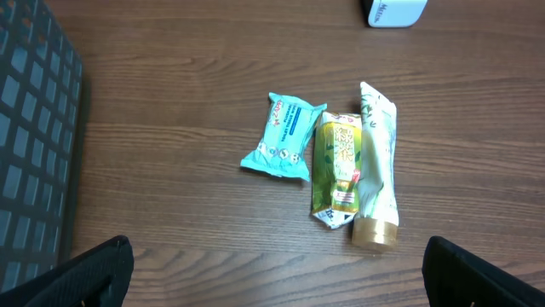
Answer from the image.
Seen from the camera, point (301, 157) lies at a depth of 343 millimeters.
In the depth comparison of point (510, 111) and point (67, 50), the closer one is point (67, 50).
The camera sees point (325, 14) at a depth of 487 millimeters.
